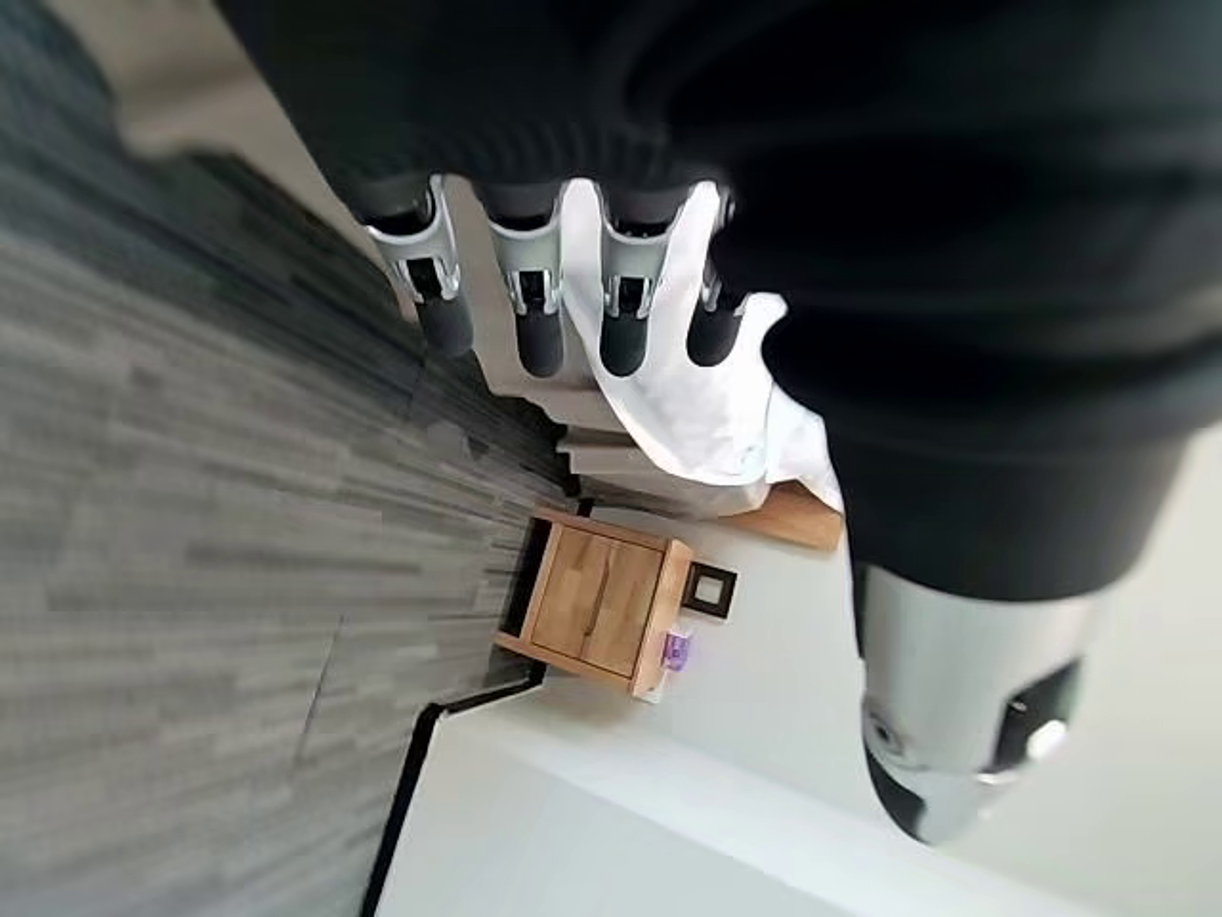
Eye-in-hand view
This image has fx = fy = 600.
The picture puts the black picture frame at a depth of 69.6 inches.
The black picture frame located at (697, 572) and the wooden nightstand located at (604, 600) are 14.6 inches apart.
